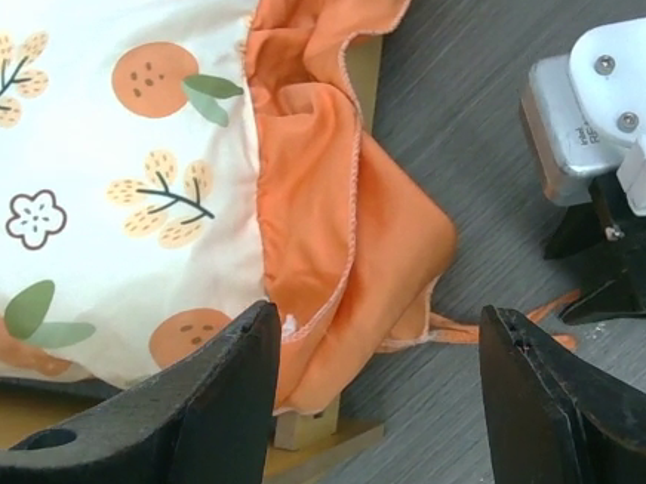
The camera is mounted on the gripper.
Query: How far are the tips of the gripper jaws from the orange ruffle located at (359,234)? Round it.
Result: 11 centimeters
